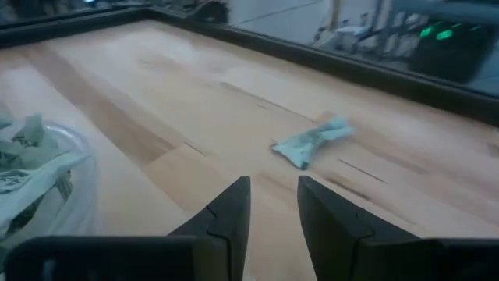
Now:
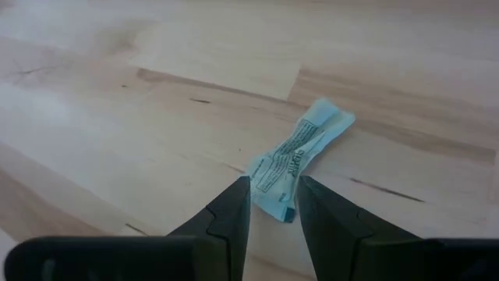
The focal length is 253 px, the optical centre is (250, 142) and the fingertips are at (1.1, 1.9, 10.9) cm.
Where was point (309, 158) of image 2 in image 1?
[324, 138]
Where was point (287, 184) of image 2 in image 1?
[307, 148]
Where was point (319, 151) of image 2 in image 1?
[331, 138]
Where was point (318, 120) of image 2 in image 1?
[334, 123]
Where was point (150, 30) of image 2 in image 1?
[235, 69]
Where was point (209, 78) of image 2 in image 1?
[268, 98]
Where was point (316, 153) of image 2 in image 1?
[329, 138]
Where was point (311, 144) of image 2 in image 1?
[327, 132]
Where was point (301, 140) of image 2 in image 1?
[322, 129]
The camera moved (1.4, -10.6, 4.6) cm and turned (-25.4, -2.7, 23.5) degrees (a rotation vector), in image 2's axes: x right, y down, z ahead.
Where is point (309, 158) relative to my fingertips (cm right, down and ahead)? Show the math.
Same point in image 1: (324, 138)
Lens distortion: small
With the camera's turn undone = (324, 138) rotated by (25.4, 2.7, -23.5) degrees = (314, -20)
Parallax in y = -20 - 158 = -178 px
Pixels from centre = -20 - 142 = -162 px
Depth = (focal length * move down - pixels from centre * move ahead) / parallax = (253 * (-10.6) - (-162) * 4.6) / (-178) = (-2681.8 - (-745.2)) / (-178) = -1936.6 / (-178) = 10.9 cm
Right of the camera = (x - centre x) * depth / focal length = (309 - 250) * 10.9 / 253 = 2.5 cm
Down from the camera = (y - centre y) * depth / focal length = (158 - 142) * 10.9 / 253 = 0.7 cm
From the fingertips = (right, down, depth) - fingertips = (2.5, 0.7, 10.9) - (1.1, 1.9, 10.9) = (1.4, -1.2, 0.0) cm
Between the fingers? maybe
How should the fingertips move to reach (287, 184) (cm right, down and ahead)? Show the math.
Same point in image 1: (307, 148)
Lens distortion: small
With the camera's turn undone = (307, 148) rotated by (25.4, 2.7, -23.5) degrees = (299, 1)
Parallax in y = 1 - 184 = -183 px
Pixels from centre = 1 - 142 = -141 px
Depth = (focal length * move down - pixels from centre * move ahead) / parallax = (253 * (-10.6) - (-141) * 4.6) / (-183) = (-2681.8 - (-648.6)) / (-183) = -2033.2 / (-183) = 11.1 cm
Right of the camera = (x - centre x) * depth / focal length = (287 - 250) * 11.1 / 253 = 1.6 cm
Down from the camera = (y - centre y) * depth / focal length = (184 - 142) * 11.1 / 253 = 1.8 cm
From the fingertips = (right, down, depth) - fingertips = (1.6, 1.8, 11.1) - (1.1, 1.9, 10.9) = (0.5, -0.1, 0.2) cm
Between the fingers? yes
